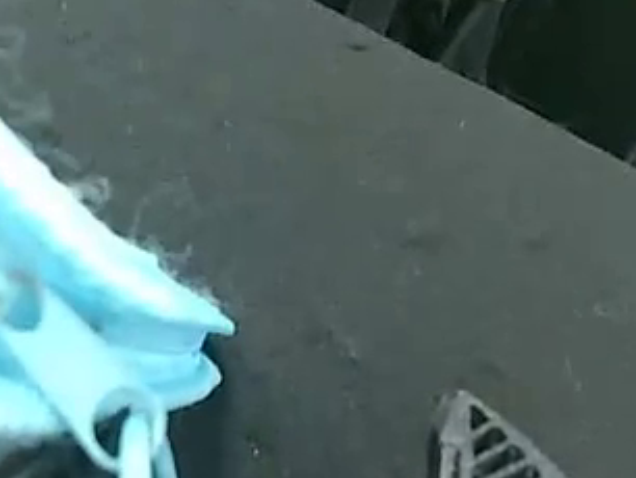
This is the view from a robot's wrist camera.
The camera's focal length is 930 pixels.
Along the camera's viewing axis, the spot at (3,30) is 13.9 in out.
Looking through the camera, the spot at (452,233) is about 13.7 in away.
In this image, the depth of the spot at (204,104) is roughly 14.1 in.
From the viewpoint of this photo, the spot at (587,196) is 15.5 in away.
